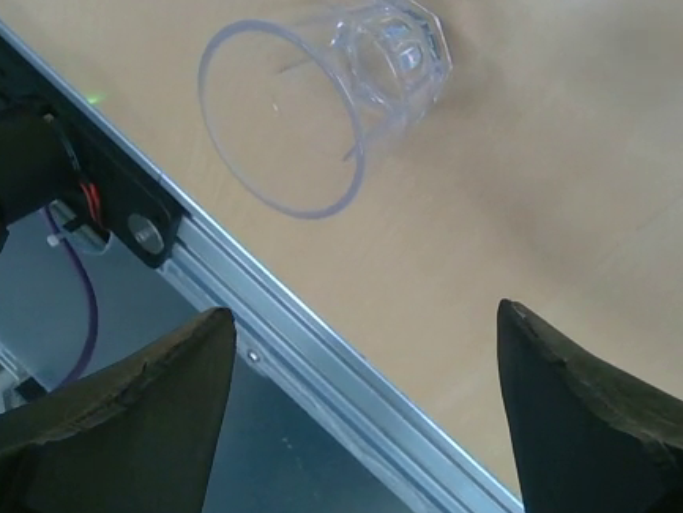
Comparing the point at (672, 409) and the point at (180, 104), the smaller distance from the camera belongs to the point at (672, 409).
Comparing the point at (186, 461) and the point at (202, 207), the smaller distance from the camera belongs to the point at (186, 461).
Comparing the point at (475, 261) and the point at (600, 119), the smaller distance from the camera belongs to the point at (600, 119).
